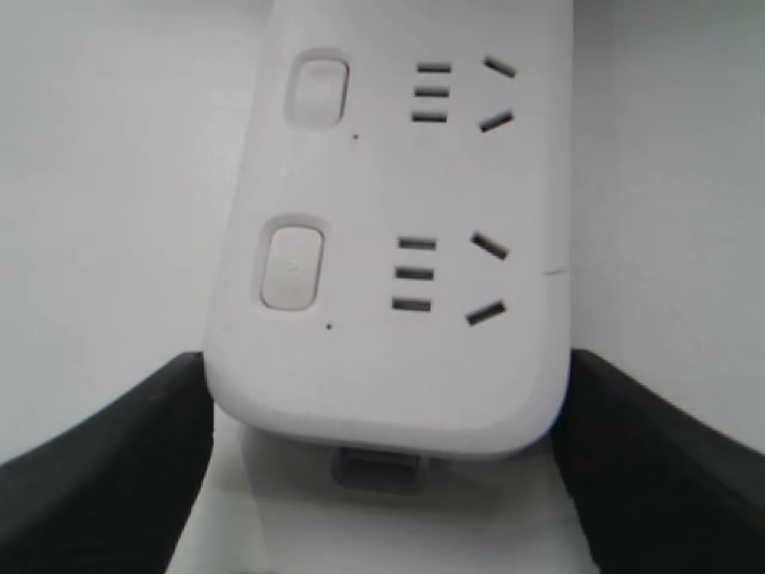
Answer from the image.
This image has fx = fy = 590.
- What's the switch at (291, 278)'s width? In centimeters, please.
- 1.1 cm
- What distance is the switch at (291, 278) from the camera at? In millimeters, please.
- 117 mm
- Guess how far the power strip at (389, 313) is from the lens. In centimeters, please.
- 11.2 cm
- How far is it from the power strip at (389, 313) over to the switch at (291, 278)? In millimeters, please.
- 21 mm
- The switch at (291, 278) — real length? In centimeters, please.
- 1.7 cm
